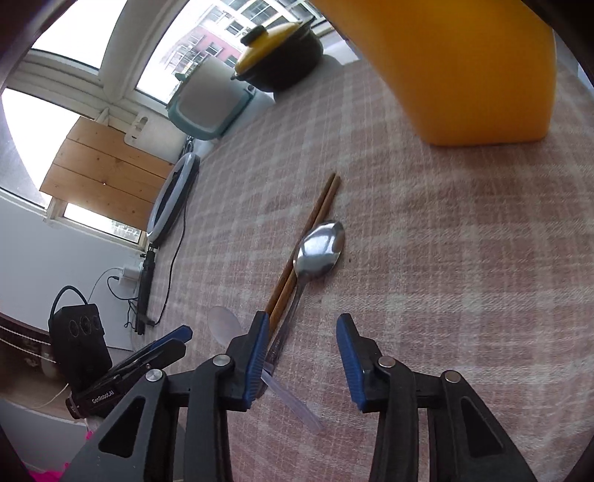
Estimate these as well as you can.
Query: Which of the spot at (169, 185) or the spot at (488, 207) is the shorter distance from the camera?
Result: the spot at (488, 207)
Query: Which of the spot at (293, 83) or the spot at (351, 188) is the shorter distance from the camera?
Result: the spot at (351, 188)
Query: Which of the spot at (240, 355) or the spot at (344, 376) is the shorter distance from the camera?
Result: the spot at (240, 355)
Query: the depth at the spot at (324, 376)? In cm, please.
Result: about 14 centimeters
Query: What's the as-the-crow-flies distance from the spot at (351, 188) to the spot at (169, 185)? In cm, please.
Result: about 61 centimeters
